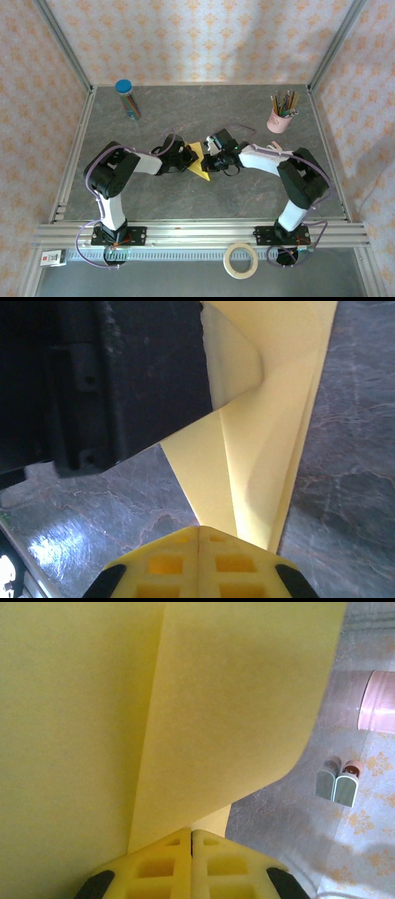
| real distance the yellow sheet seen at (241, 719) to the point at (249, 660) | 2.4 centimetres |
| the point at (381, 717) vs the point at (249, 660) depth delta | 24.3 centimetres |
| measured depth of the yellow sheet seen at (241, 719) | 10.3 centimetres |
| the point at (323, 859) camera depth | 50.2 centimetres |
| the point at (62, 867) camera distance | 5.7 centimetres |
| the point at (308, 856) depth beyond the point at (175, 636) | 26.8 centimetres |
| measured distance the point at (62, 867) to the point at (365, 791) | 67.0 centimetres |
